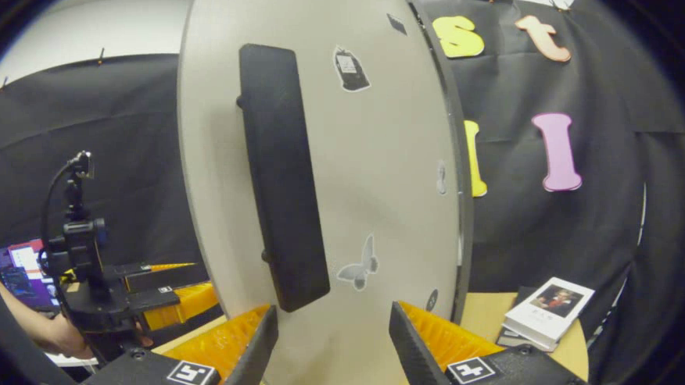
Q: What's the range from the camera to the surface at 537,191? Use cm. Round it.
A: Approx. 61 cm
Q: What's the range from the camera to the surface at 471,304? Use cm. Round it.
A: Approx. 59 cm
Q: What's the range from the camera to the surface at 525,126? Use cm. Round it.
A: Approx. 64 cm
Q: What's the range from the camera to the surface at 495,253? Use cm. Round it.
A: Approx. 68 cm
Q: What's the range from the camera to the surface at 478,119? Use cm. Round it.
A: Approx. 73 cm
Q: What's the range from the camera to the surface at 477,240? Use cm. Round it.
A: Approx. 70 cm
